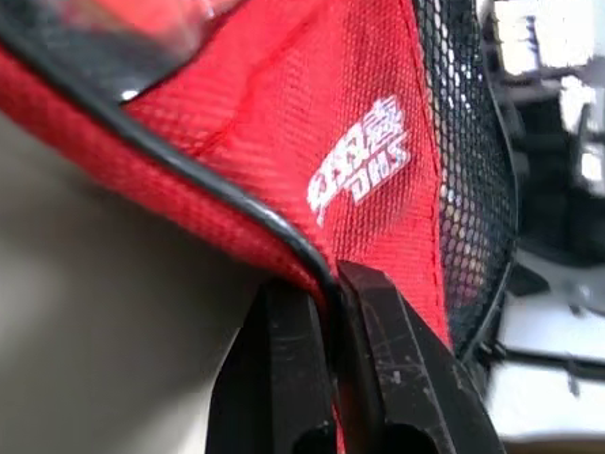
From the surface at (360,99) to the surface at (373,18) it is 23 mm.
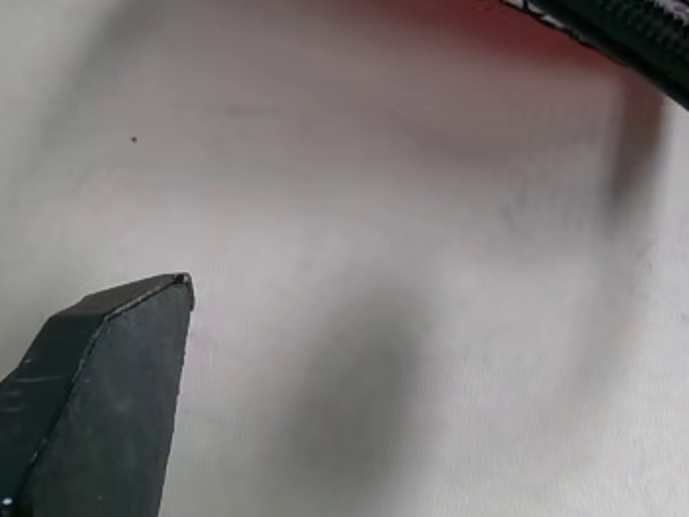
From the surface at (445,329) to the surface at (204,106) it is 70 mm.
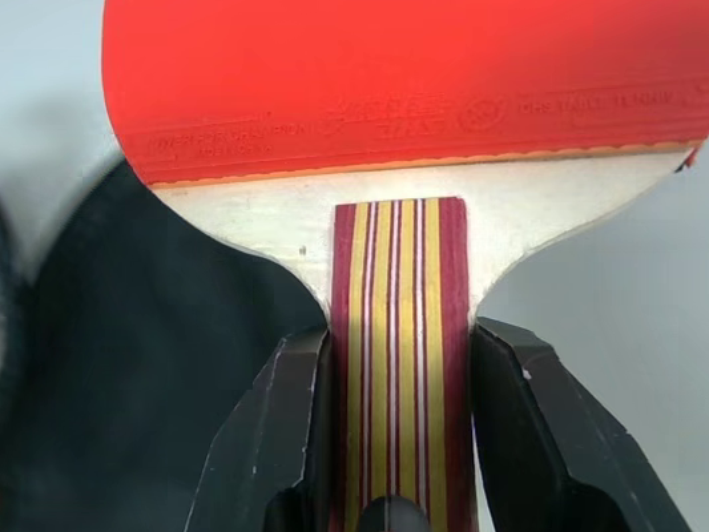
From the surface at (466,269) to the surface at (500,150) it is 24 mm.
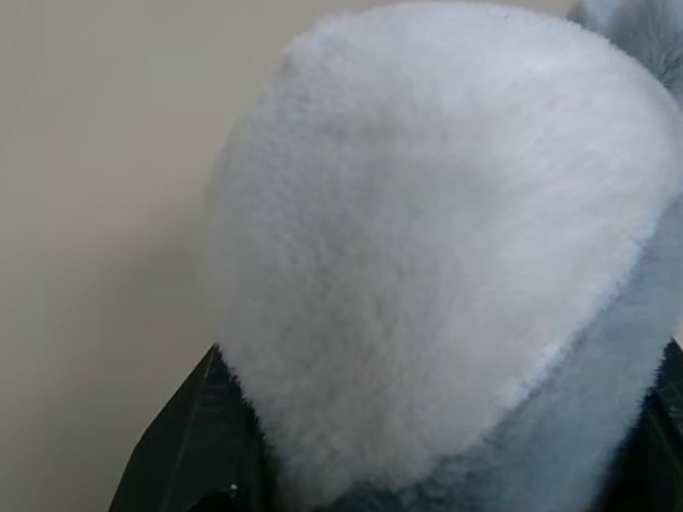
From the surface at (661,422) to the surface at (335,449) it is 34 mm.
